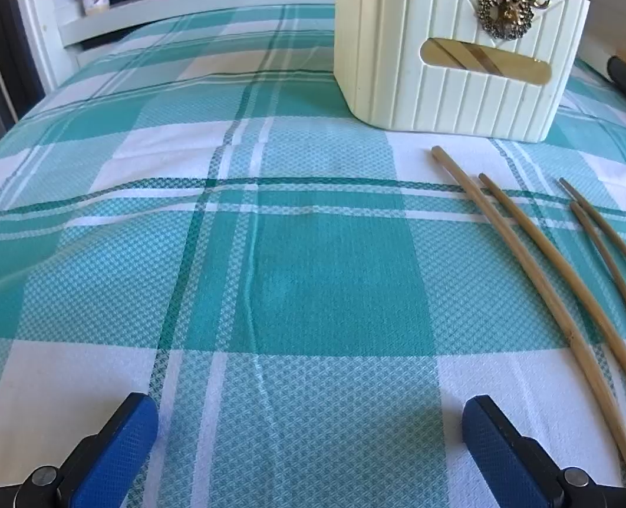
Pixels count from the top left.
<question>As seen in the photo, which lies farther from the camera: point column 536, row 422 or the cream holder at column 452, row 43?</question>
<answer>the cream holder at column 452, row 43</answer>
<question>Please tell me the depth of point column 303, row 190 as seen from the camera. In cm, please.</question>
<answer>17.9 cm</answer>
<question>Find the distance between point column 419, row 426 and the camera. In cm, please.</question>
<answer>10.3 cm</answer>
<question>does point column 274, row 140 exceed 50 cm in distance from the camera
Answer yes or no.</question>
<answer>no</answer>
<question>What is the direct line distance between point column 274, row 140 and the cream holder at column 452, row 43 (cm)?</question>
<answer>12.3 cm</answer>
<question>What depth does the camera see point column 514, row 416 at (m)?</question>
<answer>0.103 m</answer>
